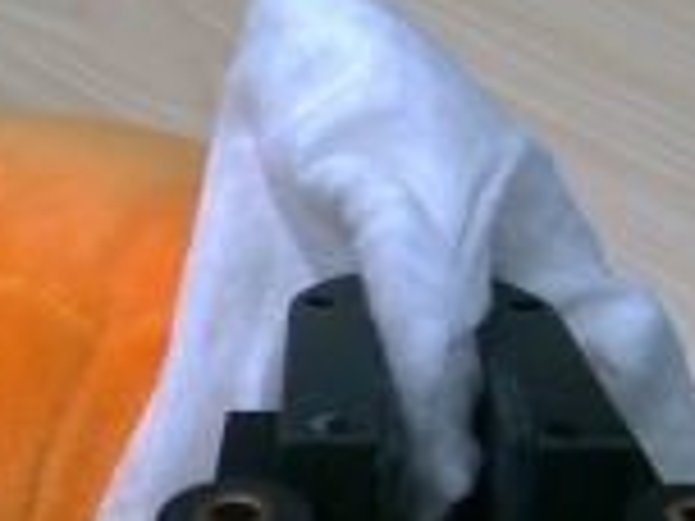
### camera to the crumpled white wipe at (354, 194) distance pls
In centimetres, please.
10.3 centimetres

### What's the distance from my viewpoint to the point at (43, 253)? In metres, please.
0.113 metres

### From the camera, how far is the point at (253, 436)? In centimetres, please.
8.3 centimetres

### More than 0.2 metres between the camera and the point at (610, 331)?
No

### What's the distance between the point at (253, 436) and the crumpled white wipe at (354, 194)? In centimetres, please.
3.1 centimetres

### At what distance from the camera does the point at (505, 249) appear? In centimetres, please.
11.2 centimetres

